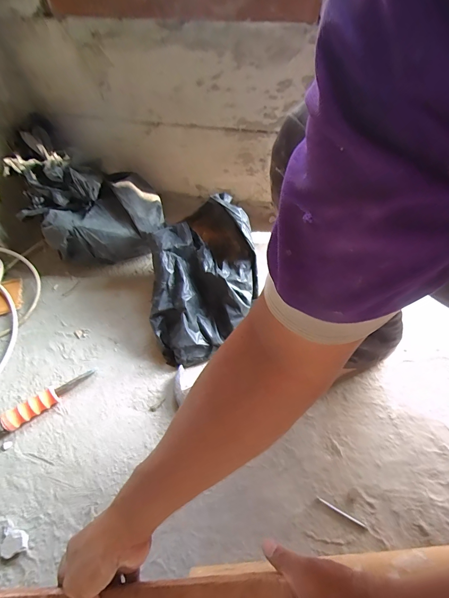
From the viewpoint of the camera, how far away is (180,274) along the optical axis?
1.994 feet

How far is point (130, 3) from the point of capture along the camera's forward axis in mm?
657

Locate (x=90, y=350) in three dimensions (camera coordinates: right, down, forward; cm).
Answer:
(-26.4, 10.2, 62.2)

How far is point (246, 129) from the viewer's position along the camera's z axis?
69.3cm

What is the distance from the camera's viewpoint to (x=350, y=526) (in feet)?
1.49

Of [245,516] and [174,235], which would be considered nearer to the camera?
[245,516]

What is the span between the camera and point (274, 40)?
0.56 metres

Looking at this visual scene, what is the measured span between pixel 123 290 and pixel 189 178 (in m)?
0.35

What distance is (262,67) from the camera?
1.983ft

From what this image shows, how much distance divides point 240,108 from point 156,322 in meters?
0.48

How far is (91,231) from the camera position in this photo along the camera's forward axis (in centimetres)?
66.2

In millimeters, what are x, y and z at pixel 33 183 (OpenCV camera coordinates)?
(-392, -238, 649)

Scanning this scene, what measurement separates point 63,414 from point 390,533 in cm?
54.1

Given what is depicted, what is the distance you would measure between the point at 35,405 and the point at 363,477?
1.818 feet

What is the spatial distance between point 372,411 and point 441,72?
528mm

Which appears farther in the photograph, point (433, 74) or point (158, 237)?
point (158, 237)

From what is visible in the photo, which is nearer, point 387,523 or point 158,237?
point 387,523

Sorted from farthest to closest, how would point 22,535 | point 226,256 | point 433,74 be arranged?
point 226,256 → point 22,535 → point 433,74

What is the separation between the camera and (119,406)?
555mm

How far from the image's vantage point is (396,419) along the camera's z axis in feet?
1.74

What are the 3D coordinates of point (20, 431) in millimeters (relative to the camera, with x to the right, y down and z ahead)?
(-342, 223, 530)

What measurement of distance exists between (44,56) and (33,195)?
305 mm

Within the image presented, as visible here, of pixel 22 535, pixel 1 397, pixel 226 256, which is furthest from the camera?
pixel 226 256
